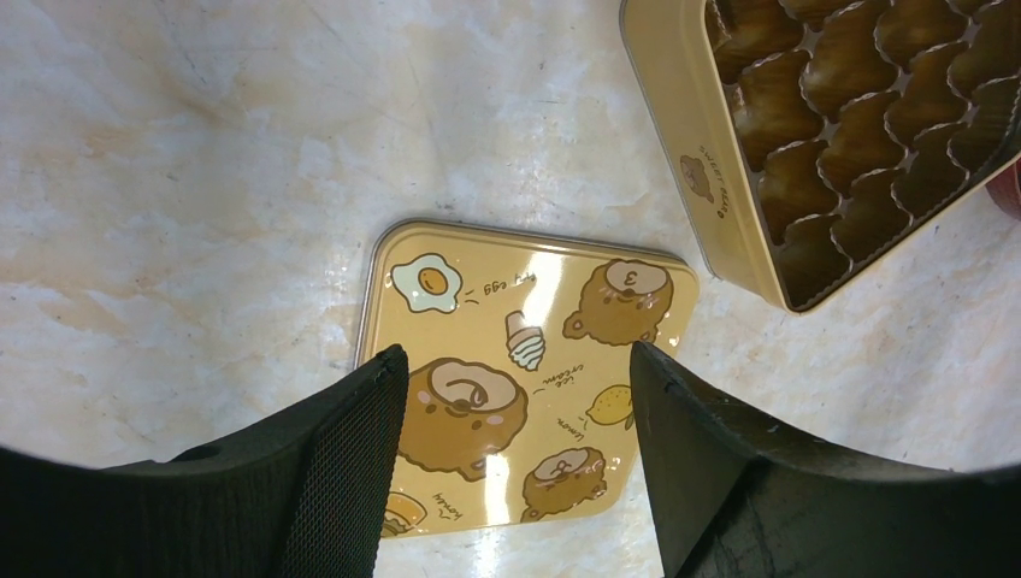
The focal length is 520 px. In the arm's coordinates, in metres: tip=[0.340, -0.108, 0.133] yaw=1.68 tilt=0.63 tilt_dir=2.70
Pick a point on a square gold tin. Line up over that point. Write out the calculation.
Square gold tin: pixel (515, 312)
Going straight down, the gripper lands at: (439, 259)
Error right in the picture ≈ 0.039 m
Error up in the picture ≈ -0.032 m
Picture right, in the arm's axes = (cos(yaw), sin(yaw)) = (cos(1.68), sin(1.68)) = (-0.109, 0.994)
Picture up, in the arm's axes = (-sin(yaw), cos(yaw)) = (-0.994, -0.109)
Move = error right * picture right + error up * picture up = 0.039 * (-0.109, 0.994) + (-0.032) * (-0.994, -0.109) = (0.028, 0.042) m
New position = tip + move = (0.340, -0.108) + (0.028, 0.042) = (0.368, -0.066) m
Distance to move = sqrt(0.028^2 + 0.042^2) = 0.050 m
Lined up to begin with (within 0.02 m)? 0.050 >= 0.02, so no
